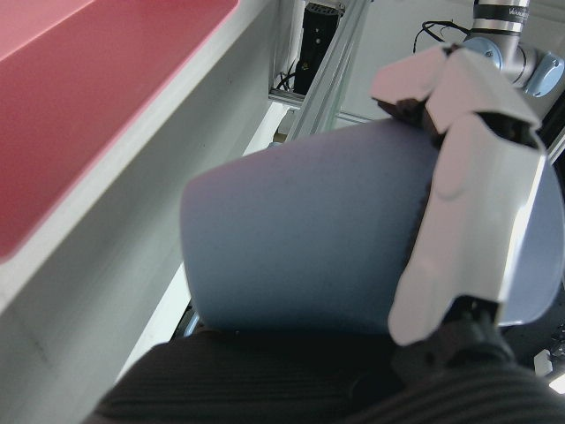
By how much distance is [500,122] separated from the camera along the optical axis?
0.321 feet

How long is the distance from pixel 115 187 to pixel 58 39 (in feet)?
0.683

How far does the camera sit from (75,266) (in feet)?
1.470

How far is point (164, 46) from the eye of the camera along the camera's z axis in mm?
330

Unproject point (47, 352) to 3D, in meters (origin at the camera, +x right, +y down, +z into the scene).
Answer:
(-0.255, 0.149, 0.440)

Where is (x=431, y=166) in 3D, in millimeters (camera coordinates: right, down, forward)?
(42, -14, 118)

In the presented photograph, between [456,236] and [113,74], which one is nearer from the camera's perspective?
[456,236]

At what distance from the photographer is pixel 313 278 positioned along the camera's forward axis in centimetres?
12.4

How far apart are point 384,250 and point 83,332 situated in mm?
493

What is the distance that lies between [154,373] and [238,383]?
0.024 m

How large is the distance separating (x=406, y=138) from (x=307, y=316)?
6.2 centimetres

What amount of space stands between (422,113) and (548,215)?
0.049m

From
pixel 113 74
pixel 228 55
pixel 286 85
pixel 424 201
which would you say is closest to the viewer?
pixel 424 201

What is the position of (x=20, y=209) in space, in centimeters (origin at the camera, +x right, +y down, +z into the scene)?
(-13.5, -0.3, 21.0)

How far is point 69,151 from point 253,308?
17.6 cm

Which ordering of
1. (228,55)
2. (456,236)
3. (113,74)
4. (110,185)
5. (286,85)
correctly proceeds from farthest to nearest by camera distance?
(286,85), (228,55), (110,185), (113,74), (456,236)

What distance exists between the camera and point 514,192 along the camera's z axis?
93 mm

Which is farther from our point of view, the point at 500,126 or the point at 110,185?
the point at 110,185

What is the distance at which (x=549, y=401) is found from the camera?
9.2 centimetres

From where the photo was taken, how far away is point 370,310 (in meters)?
0.121

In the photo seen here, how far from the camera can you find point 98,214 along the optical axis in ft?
1.527

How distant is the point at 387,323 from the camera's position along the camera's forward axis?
0.120 m

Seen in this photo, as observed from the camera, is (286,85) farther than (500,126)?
Yes
